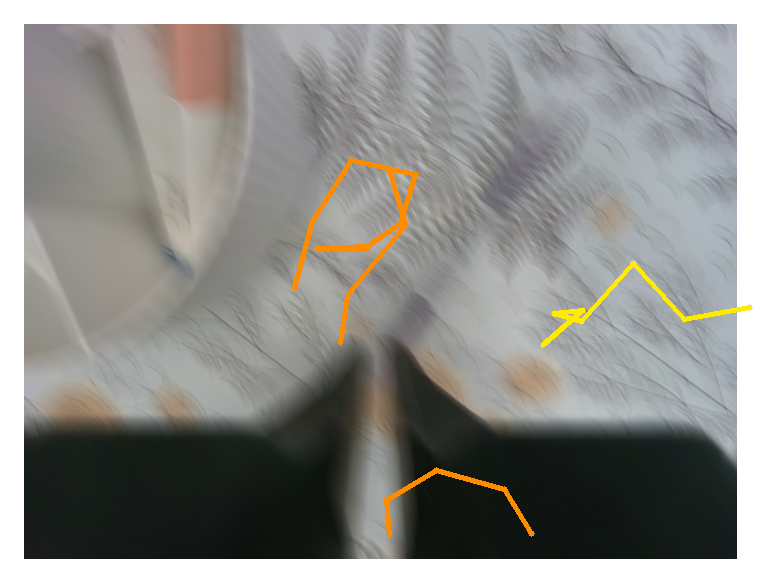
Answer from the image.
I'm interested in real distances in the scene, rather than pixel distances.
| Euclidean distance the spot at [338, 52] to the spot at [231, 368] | 15.5cm |
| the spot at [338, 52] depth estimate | 19.3cm |
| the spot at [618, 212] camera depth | 19.0cm |
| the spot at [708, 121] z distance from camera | 18.3cm |
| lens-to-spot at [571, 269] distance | 19.5cm |
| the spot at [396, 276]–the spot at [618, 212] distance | 10.1cm |
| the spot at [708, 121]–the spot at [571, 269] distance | 8.3cm |
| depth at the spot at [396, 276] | 20.2cm |
